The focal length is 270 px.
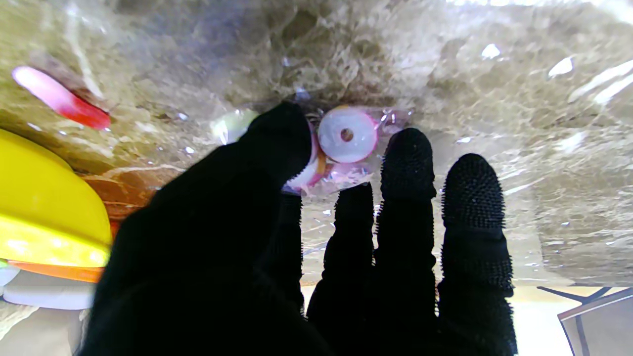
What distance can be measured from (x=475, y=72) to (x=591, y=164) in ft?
0.313

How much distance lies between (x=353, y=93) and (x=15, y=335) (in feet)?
3.077

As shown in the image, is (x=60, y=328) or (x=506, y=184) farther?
(x=60, y=328)

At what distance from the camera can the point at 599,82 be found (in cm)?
8.8

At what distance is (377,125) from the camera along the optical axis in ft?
0.369

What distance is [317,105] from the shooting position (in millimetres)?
105

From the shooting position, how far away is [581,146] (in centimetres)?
11.7

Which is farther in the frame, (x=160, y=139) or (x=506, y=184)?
(x=506, y=184)

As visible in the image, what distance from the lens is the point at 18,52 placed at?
0.294 feet

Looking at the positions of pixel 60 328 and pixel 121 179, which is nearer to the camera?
pixel 121 179

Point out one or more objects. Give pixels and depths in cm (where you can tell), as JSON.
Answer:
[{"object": "yellow dish", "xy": [45, 207], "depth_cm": 11.6}, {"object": "white ring candy", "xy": [346, 134]}, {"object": "pale wrapped candy", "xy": [232, 124], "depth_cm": 11.8}, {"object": "pink-red candy", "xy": [60, 99], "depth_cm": 10.1}]

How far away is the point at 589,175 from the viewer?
13.7 centimetres

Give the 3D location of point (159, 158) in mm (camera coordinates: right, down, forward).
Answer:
(-88, -13, 148)

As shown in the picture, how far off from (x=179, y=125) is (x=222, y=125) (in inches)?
0.80

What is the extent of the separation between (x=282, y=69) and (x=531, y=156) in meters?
0.120

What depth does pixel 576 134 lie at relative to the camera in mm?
110

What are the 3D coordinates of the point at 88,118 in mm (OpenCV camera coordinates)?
(-97, -26, 112)

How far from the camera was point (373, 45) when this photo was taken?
8.1 centimetres
